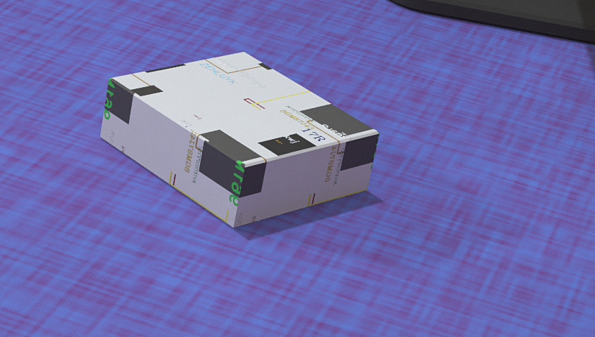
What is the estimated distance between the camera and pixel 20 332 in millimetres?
628

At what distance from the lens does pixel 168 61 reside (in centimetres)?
85.0

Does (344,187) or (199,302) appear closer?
(199,302)

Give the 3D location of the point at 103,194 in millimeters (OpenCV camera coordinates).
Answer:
(-74, 10, 726)

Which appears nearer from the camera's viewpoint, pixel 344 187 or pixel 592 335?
pixel 592 335

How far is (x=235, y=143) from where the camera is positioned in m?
0.723

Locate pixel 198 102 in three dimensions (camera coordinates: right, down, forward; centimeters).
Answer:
(-3.9, -2.6, 75.1)

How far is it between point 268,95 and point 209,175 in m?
0.060

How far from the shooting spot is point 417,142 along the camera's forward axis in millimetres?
821

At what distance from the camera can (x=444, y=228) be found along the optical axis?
0.752 m

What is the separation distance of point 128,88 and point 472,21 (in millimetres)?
268

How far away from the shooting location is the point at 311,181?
74.0 centimetres

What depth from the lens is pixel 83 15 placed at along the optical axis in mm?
880

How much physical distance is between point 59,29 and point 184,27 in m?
0.062

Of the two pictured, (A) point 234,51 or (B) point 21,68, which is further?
(A) point 234,51

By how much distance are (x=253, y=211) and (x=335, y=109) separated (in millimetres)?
69

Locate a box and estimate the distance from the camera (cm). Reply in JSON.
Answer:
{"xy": [238, 137], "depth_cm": 72.8}

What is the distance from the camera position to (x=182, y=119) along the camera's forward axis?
0.733 metres
